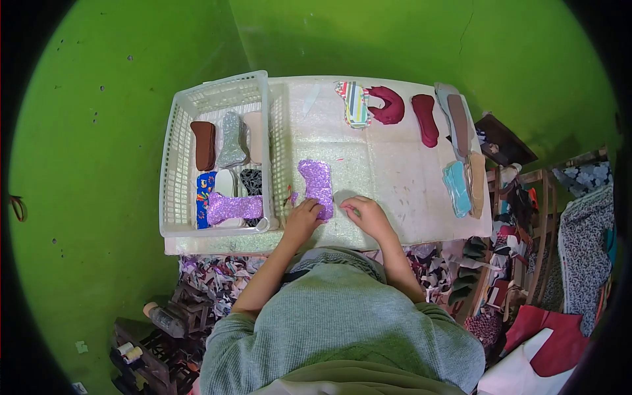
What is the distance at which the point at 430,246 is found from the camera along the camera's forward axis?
1128 millimetres

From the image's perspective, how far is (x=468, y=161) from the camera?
58.0 centimetres

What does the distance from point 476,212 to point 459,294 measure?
804mm

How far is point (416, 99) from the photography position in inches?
23.95

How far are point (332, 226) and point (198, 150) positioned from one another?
459mm

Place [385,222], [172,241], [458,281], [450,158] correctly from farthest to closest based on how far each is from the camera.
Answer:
[458,281]
[450,158]
[172,241]
[385,222]

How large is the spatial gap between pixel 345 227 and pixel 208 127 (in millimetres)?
511

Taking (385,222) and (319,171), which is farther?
(319,171)

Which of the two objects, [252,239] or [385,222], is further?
[252,239]

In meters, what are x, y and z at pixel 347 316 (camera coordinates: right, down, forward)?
(0.032, 0.146, 0.213)

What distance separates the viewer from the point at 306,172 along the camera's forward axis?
22.43 inches

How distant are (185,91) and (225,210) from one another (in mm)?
390

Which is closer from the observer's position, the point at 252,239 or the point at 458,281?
the point at 252,239

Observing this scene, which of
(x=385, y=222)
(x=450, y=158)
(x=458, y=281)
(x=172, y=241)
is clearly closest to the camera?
(x=385, y=222)

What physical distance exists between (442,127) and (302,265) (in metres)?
0.665

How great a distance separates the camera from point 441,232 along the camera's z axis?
0.566 m

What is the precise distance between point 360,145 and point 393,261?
1.193 ft

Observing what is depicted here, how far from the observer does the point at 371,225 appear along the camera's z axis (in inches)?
16.22

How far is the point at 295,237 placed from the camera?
17.39 inches

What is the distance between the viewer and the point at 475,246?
1.009m

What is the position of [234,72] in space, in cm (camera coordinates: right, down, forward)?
(-54.1, -76.6, 101.6)

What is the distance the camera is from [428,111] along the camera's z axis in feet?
1.949

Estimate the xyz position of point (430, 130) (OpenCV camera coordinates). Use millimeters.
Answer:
(366, -219, 585)
